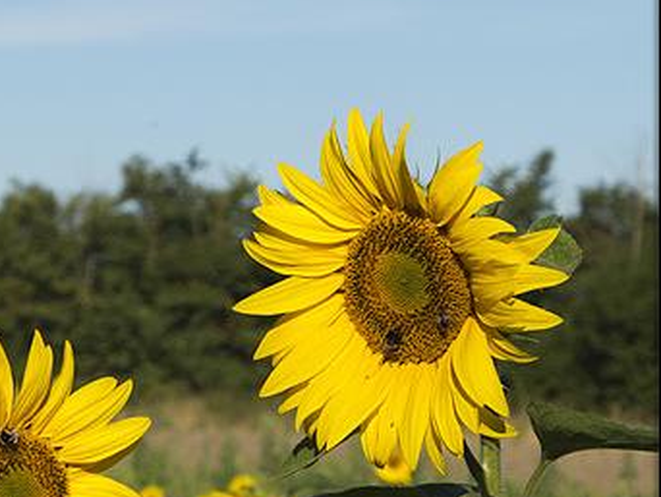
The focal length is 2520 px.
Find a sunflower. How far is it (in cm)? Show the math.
Position in the image: (393, 300)
Edge pixels: (350, 115), (439, 470)
Size in the image = sqrt((439 - 350)**2 + (470 - 115)**2) = 366 px
True size ~ 20.2 cm
Distance from the camera = focal length * true size / size in the image = 2520 * 20.2 / 366 = 139.1 cm
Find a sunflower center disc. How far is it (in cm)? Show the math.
Position in the image: (404, 289)
Edge pixels: (385, 211), (424, 362)
Size in the image = sqrt((424 - 385)**2 + (362 - 211)**2) = 156 px
True size ~ 8.5 cm
Distance from the camera = focal length * true size / size in the image = 2520 * 8.5 / 156 = 137.3 cm
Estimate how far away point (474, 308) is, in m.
1.37
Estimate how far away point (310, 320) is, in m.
1.42
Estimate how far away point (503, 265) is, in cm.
134.1
